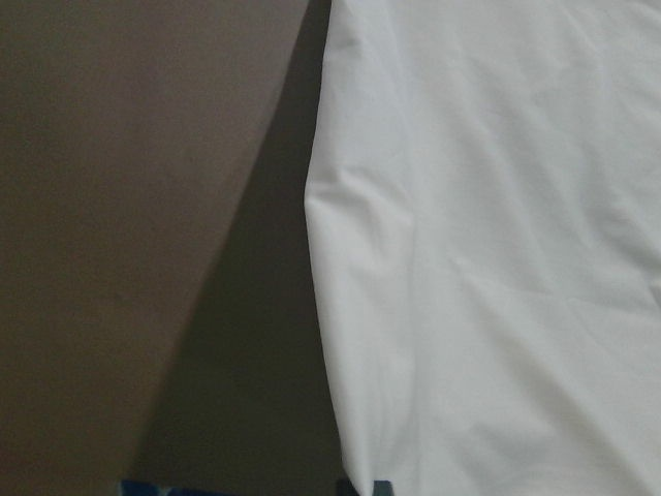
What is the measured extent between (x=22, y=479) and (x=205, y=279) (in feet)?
0.405

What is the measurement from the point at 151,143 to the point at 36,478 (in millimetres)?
168

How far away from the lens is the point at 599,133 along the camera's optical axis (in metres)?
0.309

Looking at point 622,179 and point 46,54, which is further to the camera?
point 622,179

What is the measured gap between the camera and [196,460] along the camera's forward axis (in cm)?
24.4

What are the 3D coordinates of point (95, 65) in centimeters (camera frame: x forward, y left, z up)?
(23.2, 11.4, 9.0)

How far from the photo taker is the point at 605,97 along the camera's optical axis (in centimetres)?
31.3

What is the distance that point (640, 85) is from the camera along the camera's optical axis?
1.057 ft

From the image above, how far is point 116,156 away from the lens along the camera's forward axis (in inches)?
9.23

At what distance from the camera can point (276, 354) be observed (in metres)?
0.256

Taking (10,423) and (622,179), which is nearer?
(10,423)

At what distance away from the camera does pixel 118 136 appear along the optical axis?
0.235 metres

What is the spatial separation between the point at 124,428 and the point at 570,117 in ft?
1.025

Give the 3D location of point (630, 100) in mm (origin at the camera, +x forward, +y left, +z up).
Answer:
(319, -200, 100)

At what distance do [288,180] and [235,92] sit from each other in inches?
2.08

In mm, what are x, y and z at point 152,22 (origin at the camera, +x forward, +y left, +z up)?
(240, 89, 114)

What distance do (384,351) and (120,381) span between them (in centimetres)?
13.0

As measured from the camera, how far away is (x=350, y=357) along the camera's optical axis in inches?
7.29

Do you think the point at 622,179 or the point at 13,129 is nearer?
the point at 13,129

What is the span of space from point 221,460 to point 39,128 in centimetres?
18.5

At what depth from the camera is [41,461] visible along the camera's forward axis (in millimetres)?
224
